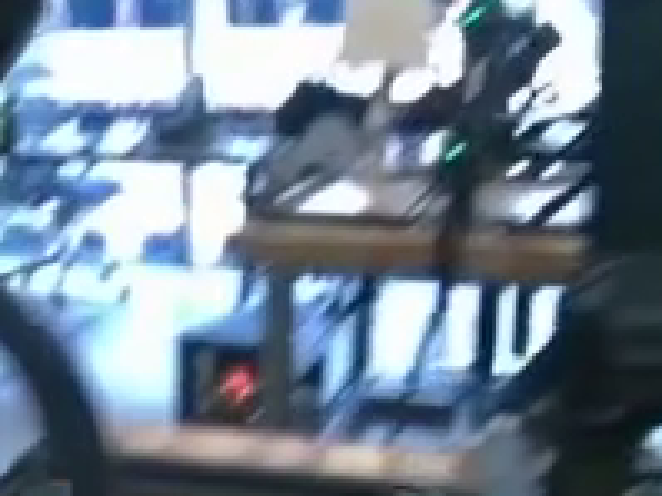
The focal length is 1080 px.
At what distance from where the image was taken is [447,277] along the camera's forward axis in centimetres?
196.6

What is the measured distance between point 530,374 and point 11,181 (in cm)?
420.5

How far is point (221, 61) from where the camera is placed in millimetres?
4507

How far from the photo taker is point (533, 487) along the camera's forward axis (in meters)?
0.688

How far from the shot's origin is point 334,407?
9.003 feet

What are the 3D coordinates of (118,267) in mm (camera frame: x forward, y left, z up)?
(4551, 912, -84)

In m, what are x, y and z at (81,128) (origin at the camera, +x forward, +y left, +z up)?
(4.512, 1.055, 0.507)

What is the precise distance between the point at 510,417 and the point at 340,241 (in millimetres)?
1290

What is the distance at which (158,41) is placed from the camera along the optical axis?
4538 mm

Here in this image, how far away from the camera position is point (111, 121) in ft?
14.751

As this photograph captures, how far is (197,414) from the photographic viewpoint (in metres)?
2.544

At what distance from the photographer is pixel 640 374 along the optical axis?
0.641m

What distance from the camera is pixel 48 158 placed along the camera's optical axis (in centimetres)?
454.0

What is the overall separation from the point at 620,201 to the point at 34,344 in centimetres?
39.6

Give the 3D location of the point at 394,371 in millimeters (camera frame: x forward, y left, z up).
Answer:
(2946, -160, -333)
